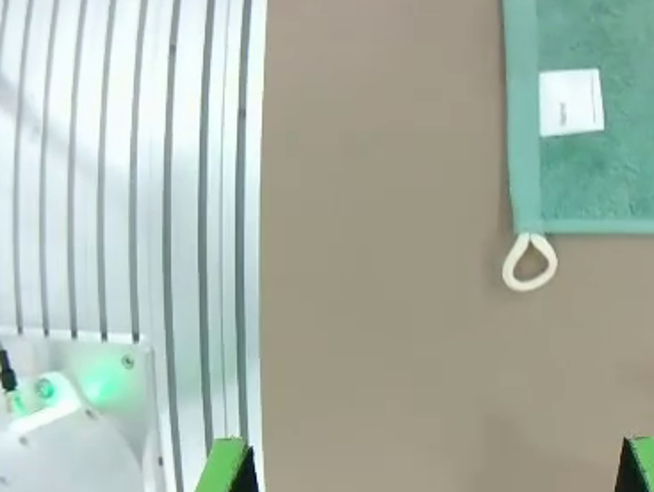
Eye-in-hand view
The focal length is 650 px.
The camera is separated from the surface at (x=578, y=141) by 30.9cm.
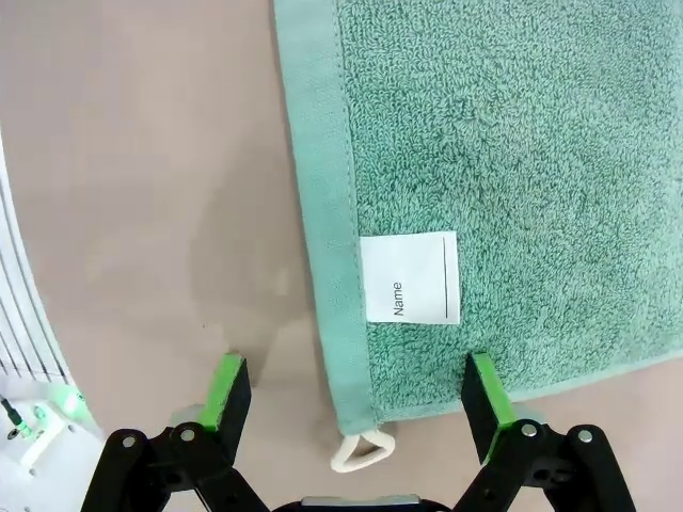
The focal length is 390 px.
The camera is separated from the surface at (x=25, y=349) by 31.6cm.
